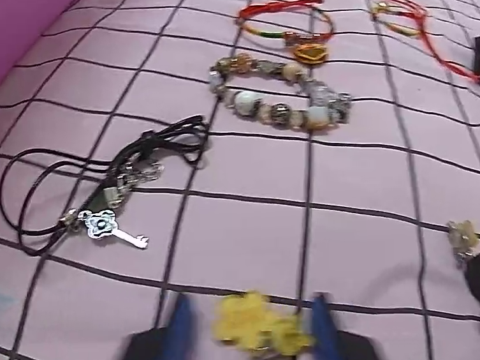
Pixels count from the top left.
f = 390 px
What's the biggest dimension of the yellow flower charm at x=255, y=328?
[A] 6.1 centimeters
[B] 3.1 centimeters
[B]
